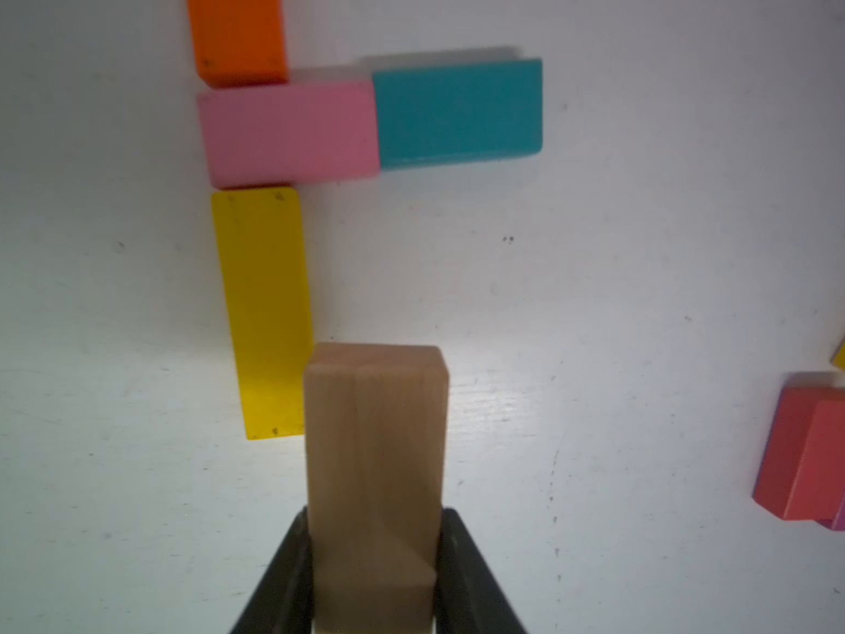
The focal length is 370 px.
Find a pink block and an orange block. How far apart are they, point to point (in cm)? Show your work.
Pink block: at (287, 131), depth ≈ 12.4 cm
Orange block: at (239, 41), depth ≈ 11.9 cm
Difference in the image plane ≈ 2.9 cm
Depth difference = 12.4 - 11.9 = 0.5 cm
Straight-line distance = √(difference in the image plane² + depth difference²) = √(2.9² + 0.5²) = 2.9 cm
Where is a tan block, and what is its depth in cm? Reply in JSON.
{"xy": [374, 451], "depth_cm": 7.3}
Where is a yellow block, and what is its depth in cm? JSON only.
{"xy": [263, 312], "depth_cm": 13.6}
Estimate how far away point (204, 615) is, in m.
0.179
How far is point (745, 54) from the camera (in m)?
0.139
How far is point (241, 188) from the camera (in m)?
0.129
